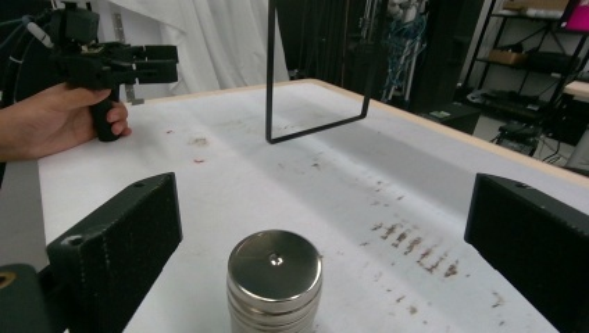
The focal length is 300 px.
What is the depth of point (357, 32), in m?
2.394
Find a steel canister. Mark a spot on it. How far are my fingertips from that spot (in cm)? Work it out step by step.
Where the fingertips would meet: at (318, 183), depth ~ 11.2 cm
Steel canister: at (275, 276), depth ~ 12.2 cm
Ahead = object depth - fingertip depth = 12.2 - 11.2 = 1.0 cm
Right of the fingertips ~ -1.6 cm
Down from the fingertips ~ 3.8 cm
Distance = sqrt(ahead**2 + right**2 + down**2) = sqrt(1.0**2 + (-1.6)**2 + 3.8**2) = 4.2 cm
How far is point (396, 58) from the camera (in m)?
2.244
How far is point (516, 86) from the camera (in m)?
2.772
